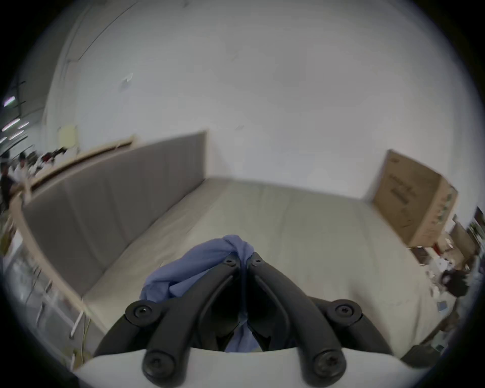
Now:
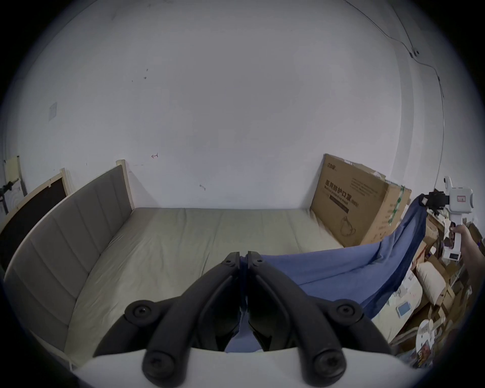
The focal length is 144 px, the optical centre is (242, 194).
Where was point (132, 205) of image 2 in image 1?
[205, 174]
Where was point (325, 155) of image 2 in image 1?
[389, 151]
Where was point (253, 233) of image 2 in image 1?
[326, 210]
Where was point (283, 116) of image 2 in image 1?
[354, 109]
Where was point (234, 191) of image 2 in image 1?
[308, 172]
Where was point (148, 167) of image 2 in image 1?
[230, 139]
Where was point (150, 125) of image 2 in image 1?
[237, 102]
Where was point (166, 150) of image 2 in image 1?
[251, 125]
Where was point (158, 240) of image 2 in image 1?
[237, 201]
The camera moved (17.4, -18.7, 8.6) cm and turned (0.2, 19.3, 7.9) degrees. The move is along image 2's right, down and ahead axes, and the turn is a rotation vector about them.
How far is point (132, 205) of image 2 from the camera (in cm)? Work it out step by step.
Match in image 1: (205, 174)
Lens distortion: too large to triangulate
Depth by eye ≈ 92.1 cm
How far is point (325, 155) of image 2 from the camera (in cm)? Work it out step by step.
Match in image 1: (389, 151)
Lens distortion: too large to triangulate
Depth by eye ≈ 101.8 cm
